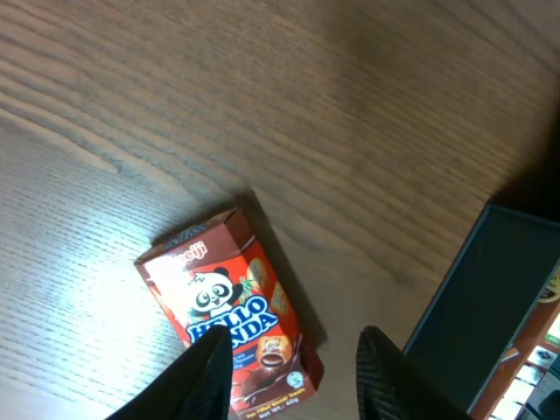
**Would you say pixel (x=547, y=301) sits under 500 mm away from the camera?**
yes

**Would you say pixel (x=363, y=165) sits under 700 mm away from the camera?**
yes

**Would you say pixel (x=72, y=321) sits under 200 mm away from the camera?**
no

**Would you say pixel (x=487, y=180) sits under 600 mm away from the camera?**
yes

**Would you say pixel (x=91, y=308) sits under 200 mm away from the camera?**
no

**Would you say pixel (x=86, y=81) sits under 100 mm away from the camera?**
no

